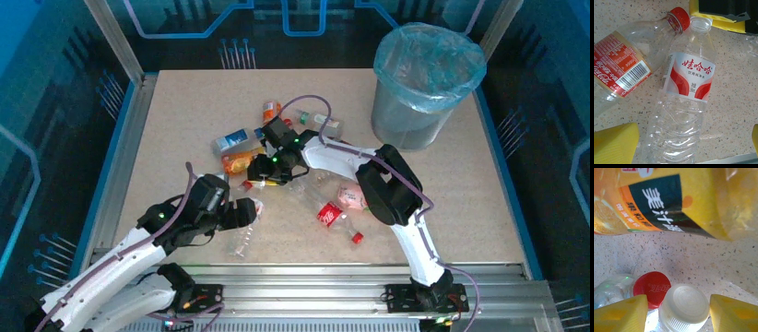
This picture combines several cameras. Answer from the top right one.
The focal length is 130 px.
Is the red-and-white label near <686, 88> left or right of the gripper, and by how much? Measure in millimeters.
Answer:
left by 10 millimeters
Estimate how far the red-capped cola bottle near <616, 71> sits to the left or right of the gripper tips. Measure in millimeters.
Answer:
left by 76 millimeters
What is the distance between the camera and the red-capped cola bottle near <616, 71>? Measure in millimeters.
Answer:
about 127 millimeters
